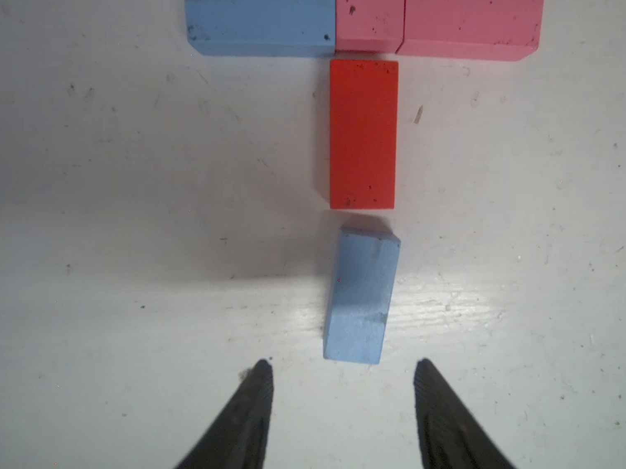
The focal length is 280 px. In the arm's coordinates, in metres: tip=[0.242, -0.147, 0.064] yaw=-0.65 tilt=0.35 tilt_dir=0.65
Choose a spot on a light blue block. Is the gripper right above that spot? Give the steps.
Light blue block: at (362, 294)
Where the gripper would land: (334, 315)
Offset right in the image ≈ 0.013 m
Offset up in the image ≈ 0.009 m
Image right, in the arm's axes = (cos(yaw), sin(yaw)) = (cos(-0.65), sin(-0.65)) = (0.796, -0.605)
Image up, in the arm's axes = (-sin(yaw), cos(yaw)) = (0.605, 0.796)
Move = offset right · image right + offset up · image up = 0.013 · (0.796, -0.605) + 0.009 · (0.605, 0.796) = (0.016, -0.001) m
Goal = tip + move = (0.242, -0.147) + (0.016, -0.001) = (0.258, -0.148) m
Length of the move = √(0.016² + (-0.001)²) = 0.016 m
Lined up (within 0.02 m)? 0.016 < 0.02, so yes
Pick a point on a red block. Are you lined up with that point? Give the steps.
Red block: at (362, 132)
Where the gripper would land: (334, 315)
Offset right in the image ≈ 0.013 m
Offset up in the image ≈ 0.079 m
Image right, in the arm's axes = (cos(yaw), sin(yaw)) = (cos(-0.65), sin(-0.65)) = (0.796, -0.605)
Image up, in the arm's axes = (-sin(yaw), cos(yaw)) = (0.605, 0.796)
Move = offset right · image right + offset up · image up = 0.013 · (0.796, -0.605) + 0.079 · (0.605, 0.796) = (0.058, 0.055) m
Goal = tip + move = (0.242, -0.147) + (0.058, 0.055) = (0.300, -0.092) m
Length of the move = √(0.058² + 0.055²) = 0.080 m
Lined up (within 0.02 m)? 0.080 ≥ 0.02, so no
